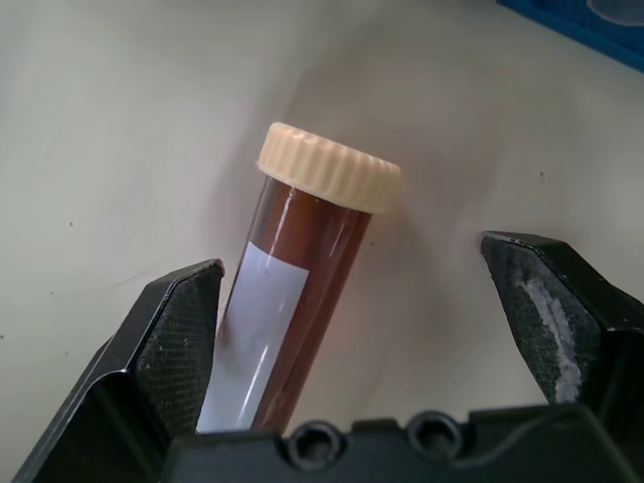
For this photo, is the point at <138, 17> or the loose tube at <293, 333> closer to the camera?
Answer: The loose tube at <293, 333> is the nearer one.
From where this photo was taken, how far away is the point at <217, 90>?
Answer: Close to 119 millimeters.
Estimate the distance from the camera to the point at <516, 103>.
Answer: The depth is 104 millimeters.
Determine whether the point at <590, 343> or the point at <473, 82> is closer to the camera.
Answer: The point at <590, 343>, I think.
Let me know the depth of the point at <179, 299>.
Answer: Looks like 80 millimeters.
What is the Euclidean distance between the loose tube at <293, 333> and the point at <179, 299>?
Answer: They're about 27 millimeters apart.
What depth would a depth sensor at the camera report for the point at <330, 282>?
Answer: About 91 millimeters.
